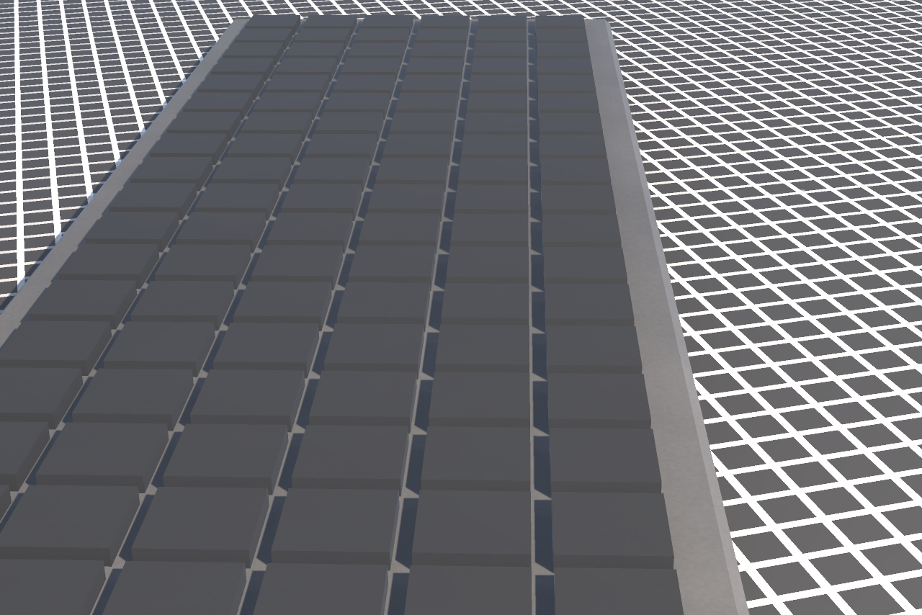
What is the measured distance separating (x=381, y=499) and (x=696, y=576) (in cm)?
4.6

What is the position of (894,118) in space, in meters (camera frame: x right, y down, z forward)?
(0.129, -0.056, 0.433)

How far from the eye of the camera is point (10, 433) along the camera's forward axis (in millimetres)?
226

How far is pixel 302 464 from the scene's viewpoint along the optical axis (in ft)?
0.711

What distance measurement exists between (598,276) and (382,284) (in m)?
0.042

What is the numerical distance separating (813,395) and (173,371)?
118mm

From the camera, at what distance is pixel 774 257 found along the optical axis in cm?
33.4

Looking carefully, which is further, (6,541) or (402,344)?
(402,344)

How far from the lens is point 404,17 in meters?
0.485

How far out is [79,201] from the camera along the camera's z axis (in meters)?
0.373

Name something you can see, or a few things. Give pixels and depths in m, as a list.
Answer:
- keyboard (365, 346): 0.254 m

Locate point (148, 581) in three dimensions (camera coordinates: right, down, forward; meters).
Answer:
(-0.041, 0.036, 0.189)

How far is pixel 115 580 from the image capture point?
19.5 cm

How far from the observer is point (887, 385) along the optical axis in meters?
0.275

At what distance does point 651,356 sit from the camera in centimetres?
25.6

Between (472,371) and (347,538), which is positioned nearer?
(347,538)

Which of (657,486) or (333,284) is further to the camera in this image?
(333,284)

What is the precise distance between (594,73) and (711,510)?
0.240m
